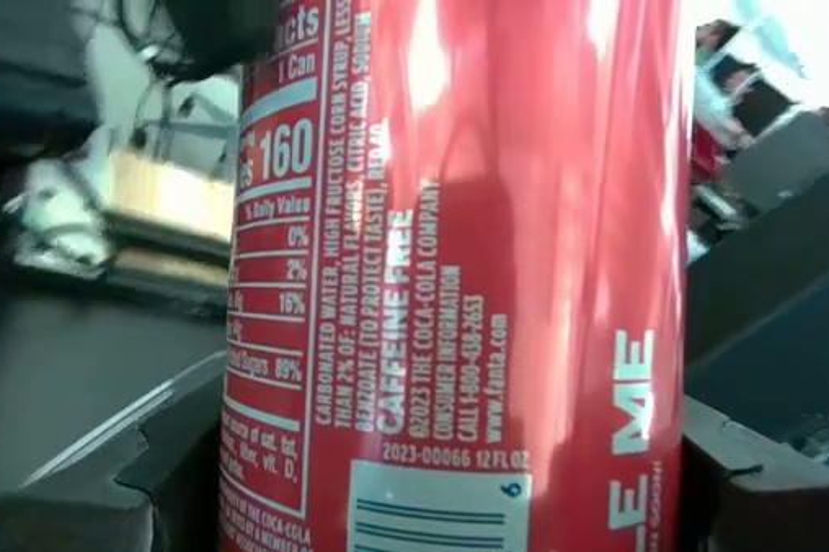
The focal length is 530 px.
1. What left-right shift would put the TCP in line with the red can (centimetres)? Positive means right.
0.3
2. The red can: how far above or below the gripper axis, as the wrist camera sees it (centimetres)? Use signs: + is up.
3.6
